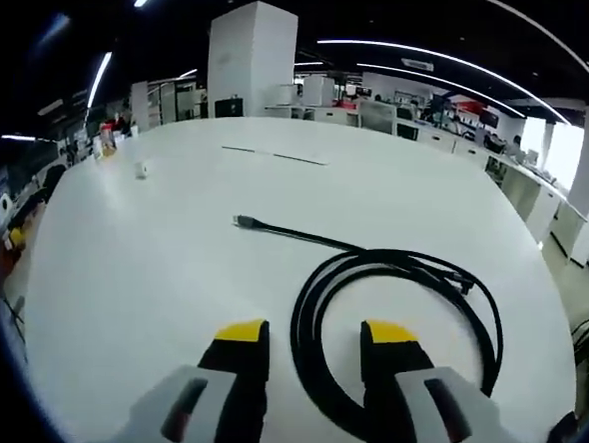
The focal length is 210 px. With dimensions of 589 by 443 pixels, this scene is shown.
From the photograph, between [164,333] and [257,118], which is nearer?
[164,333]

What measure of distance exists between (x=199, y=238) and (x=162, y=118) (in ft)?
26.647

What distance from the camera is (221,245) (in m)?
0.195

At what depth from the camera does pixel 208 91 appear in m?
2.958

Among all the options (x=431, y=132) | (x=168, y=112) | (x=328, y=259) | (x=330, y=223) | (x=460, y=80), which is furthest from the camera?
(x=168, y=112)

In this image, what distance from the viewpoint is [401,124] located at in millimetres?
1835

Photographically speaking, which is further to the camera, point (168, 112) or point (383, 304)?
point (168, 112)

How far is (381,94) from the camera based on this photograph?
192.19 inches

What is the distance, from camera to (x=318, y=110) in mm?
2214

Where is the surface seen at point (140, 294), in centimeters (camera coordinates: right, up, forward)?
(-13.6, -6.0, 13.9)

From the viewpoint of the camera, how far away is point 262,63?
2468 mm

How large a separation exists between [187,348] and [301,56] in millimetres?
6631

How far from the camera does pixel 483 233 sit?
21.1 centimetres

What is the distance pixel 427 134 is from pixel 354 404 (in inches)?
92.43

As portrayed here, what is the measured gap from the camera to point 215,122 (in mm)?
1096

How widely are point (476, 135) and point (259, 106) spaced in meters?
3.317

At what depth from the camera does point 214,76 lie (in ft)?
9.004

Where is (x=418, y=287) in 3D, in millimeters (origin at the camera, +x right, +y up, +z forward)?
(103, -55, 148)

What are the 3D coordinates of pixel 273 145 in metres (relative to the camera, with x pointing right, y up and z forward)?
(-0.057, 0.194, 0.514)

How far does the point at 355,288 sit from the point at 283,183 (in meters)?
0.204

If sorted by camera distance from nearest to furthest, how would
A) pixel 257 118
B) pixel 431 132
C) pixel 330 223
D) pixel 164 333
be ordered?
1. pixel 164 333
2. pixel 330 223
3. pixel 257 118
4. pixel 431 132

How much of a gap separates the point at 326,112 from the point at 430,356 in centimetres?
250.2
